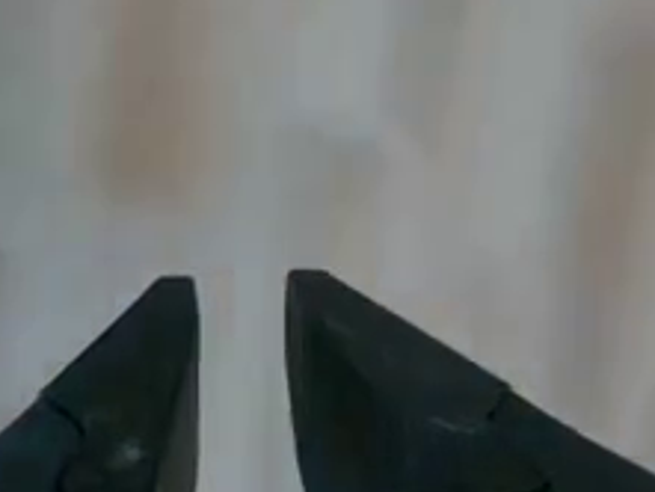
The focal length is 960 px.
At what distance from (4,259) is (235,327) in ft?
0.29

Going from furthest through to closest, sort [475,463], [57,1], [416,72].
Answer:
[416,72] → [57,1] → [475,463]

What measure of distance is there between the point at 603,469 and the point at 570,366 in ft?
1.08

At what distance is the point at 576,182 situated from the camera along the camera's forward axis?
373 millimetres

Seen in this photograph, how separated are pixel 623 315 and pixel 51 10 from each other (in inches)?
9.41

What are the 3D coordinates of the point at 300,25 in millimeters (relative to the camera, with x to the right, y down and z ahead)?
(-10, -79, 343)

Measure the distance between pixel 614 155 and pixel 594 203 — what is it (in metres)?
0.02

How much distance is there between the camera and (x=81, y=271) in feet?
1.14

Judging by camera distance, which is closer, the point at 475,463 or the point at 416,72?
the point at 475,463

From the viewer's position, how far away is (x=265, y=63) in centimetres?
34.3

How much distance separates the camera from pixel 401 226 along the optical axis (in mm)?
364

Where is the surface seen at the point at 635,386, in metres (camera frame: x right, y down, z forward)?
(0.112, 0.051, 0.393)

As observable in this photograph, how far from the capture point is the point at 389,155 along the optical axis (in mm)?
358

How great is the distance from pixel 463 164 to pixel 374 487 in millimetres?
293

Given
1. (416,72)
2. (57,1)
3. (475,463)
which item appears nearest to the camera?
(475,463)

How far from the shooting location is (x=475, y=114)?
36.1cm

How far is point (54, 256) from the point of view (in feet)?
1.13

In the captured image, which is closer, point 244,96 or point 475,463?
point 475,463

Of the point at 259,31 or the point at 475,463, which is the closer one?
the point at 475,463

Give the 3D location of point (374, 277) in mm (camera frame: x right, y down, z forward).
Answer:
(16, 11, 367)

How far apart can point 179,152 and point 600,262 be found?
0.16 meters

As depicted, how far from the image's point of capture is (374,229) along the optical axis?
0.36m

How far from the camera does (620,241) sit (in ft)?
1.25
